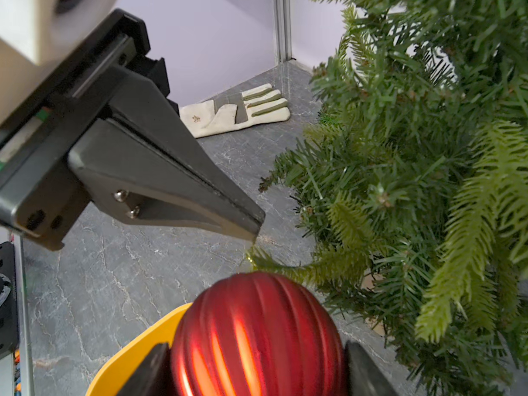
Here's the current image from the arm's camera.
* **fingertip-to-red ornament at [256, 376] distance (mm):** 28
